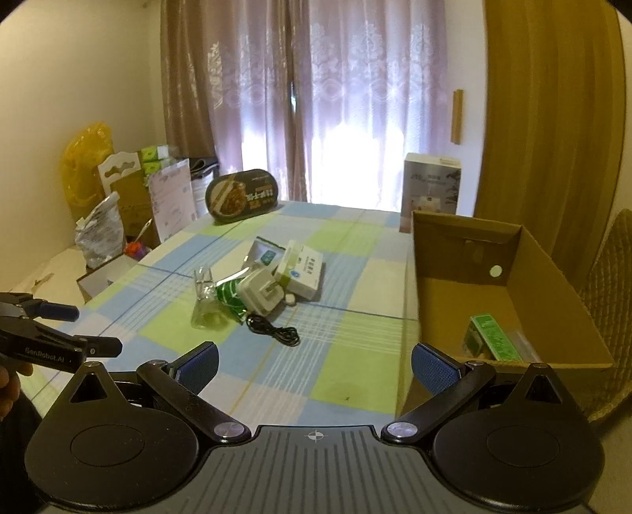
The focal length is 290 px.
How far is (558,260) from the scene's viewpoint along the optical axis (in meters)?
0.708

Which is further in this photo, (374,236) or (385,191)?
(385,191)

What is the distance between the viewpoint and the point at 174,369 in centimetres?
8.6

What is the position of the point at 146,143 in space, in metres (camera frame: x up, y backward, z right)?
(0.954, -1.756, -1.229)

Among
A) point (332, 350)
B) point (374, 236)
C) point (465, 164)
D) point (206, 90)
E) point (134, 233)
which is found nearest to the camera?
point (332, 350)

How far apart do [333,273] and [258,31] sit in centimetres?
158.3

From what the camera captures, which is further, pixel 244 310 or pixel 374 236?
pixel 374 236

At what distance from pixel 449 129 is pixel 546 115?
617mm

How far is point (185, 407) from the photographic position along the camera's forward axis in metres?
0.060

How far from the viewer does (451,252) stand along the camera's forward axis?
48.4 centimetres

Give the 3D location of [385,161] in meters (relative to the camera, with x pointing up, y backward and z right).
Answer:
(0.613, -1.503, 0.386)

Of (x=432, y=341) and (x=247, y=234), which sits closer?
(x=432, y=341)

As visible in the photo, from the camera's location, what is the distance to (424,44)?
1086 mm

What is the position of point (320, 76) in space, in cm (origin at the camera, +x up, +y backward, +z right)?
(107.0, -134.5, 3.0)

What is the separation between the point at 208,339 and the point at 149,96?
2.145m

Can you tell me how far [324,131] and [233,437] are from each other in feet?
5.471

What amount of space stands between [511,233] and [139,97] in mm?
2292

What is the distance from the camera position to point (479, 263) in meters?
0.479

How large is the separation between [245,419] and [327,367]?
0.406 feet

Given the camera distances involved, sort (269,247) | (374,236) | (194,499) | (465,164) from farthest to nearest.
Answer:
1. (465,164)
2. (374,236)
3. (269,247)
4. (194,499)

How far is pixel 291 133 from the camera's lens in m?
1.527

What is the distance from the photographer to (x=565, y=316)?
0.266 m

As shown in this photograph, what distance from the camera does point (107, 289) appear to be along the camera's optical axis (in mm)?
515
